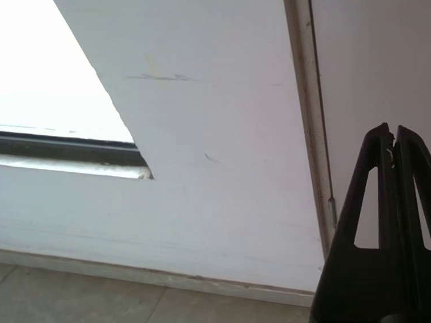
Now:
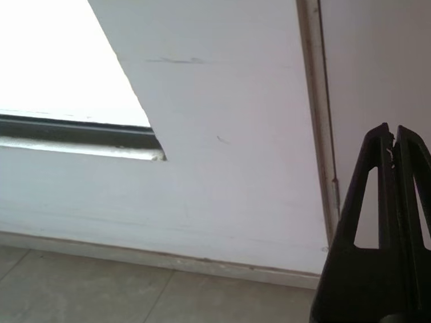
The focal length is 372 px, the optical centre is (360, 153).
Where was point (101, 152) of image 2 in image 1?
[84, 170]
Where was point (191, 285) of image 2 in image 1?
[183, 303]
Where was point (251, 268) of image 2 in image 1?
[245, 286]
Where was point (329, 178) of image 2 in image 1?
[325, 197]
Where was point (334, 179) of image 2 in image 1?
[331, 198]
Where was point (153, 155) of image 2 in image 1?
[139, 173]
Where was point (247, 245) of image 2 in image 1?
[241, 263]
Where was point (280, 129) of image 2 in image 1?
[272, 148]
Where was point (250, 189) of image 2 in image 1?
[242, 208]
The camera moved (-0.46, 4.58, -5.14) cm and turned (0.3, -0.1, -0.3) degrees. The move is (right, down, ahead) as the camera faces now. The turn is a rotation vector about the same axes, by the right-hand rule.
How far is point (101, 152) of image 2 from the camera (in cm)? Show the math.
Same point in image 1: (84, 170)
Lens distortion: small
Without the rotation = (84, 170) rotated by (-0.3, 0.1, 0.3) degrees = (85, 170)
Shift in y = 170 - 152 = 18 px
Pixels from centre = 170 - 153 = 17 px
Depth = (focal length * move down - pixels from centre * move ahead) / shift = (372 * 4.58 - 17 * (-5.14)) / 18 = (1703.76 - (-87.38)) / 18 = 1791.14 / 18 = 99.5 cm
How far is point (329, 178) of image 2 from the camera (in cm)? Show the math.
Same point in image 1: (325, 197)
Lens distortion: small
Without the rotation = (325, 197) rotated by (-0.3, 0.1, 0.3) degrees = (325, 199)
Shift in y = 199 - 178 = 21 px
Pixels from centre = 199 - 153 = 46 px
Depth = (focal length * move down - pixels from centre * move ahead) / shift = (372 * 4.58 - 46 * (-5.14)) / 21 = (1703.76 - (-236.44)) / 21 = 1940.2 / 21 = 92.4 cm
